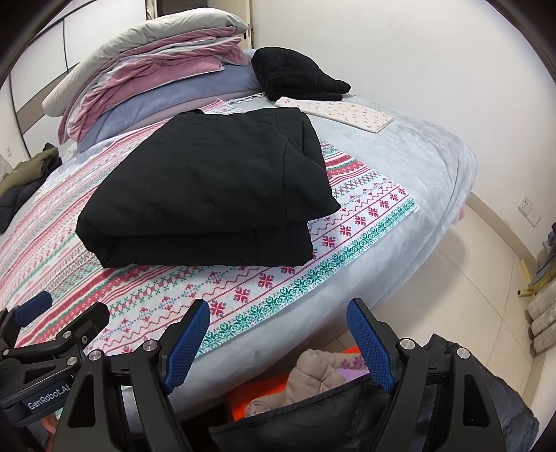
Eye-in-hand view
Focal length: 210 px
Which is further into the scene, the point at (246, 69) or the point at (153, 338)? Answer in a sentence.

The point at (246, 69) is the more distant one.

Find the depth of the small printed cloth @ (341, 111). Give it in centimetres. A rough figure will do. Tell me briefly.

Close to 55 cm.

What is the Euclidean distance between the point at (320, 415) and the point at (247, 168) (centimetres)? A rough figure will do. Tell me briefly.

22 cm

